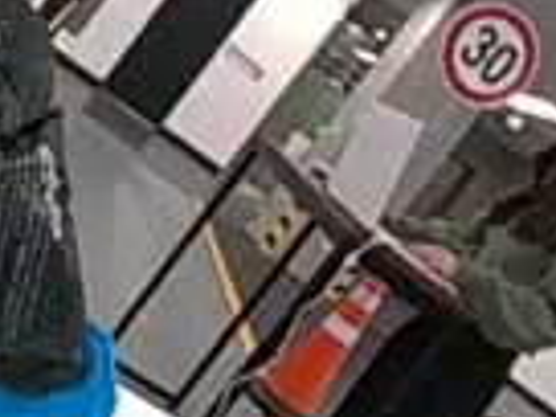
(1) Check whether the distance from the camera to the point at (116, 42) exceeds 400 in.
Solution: No.
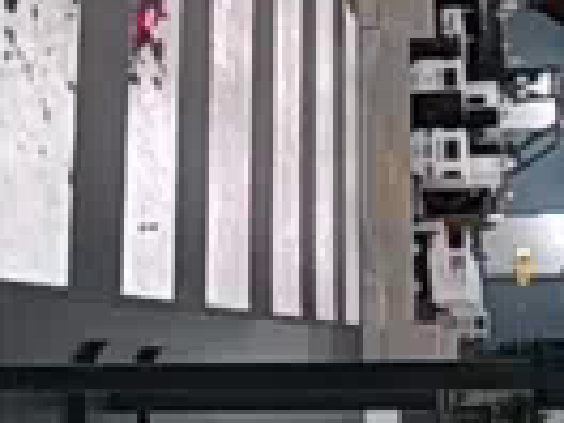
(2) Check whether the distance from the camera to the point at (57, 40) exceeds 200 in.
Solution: No.
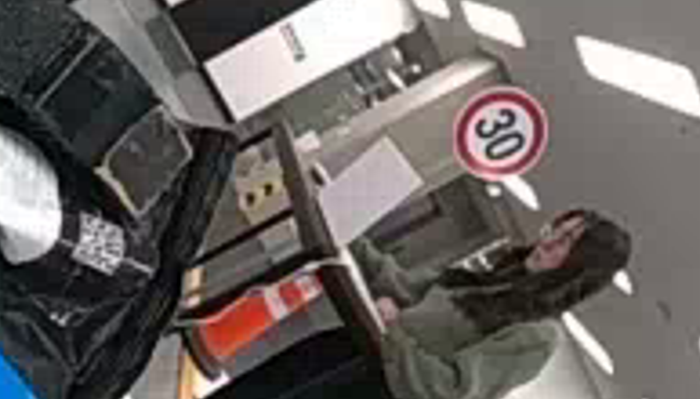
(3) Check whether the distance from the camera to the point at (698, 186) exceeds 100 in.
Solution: Yes.
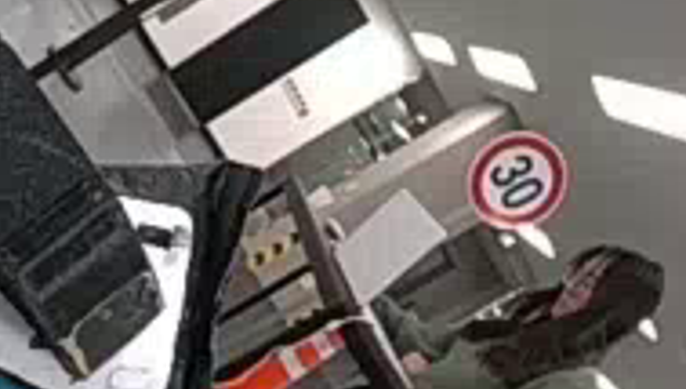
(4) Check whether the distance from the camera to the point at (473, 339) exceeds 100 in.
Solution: No.
